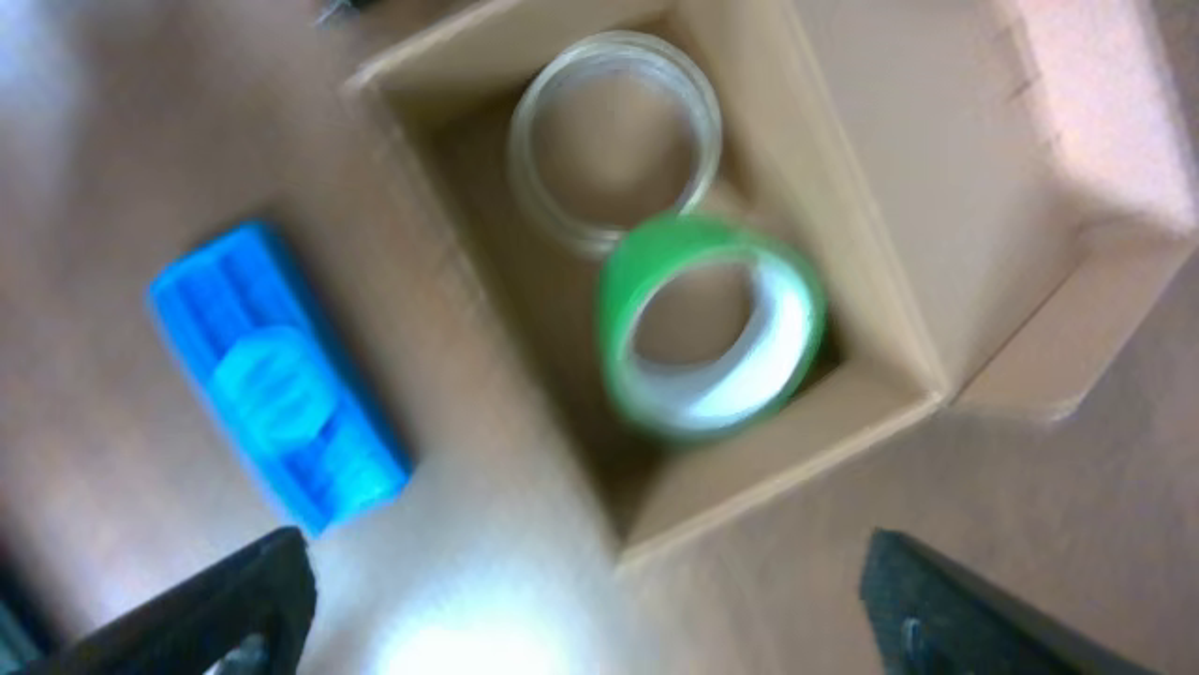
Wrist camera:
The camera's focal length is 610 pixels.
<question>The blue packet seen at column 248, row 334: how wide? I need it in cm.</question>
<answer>6.2cm</answer>
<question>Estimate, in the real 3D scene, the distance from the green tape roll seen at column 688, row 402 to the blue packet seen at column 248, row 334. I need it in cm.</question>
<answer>20.6cm</answer>
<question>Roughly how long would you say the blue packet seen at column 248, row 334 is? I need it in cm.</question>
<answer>14.3cm</answer>
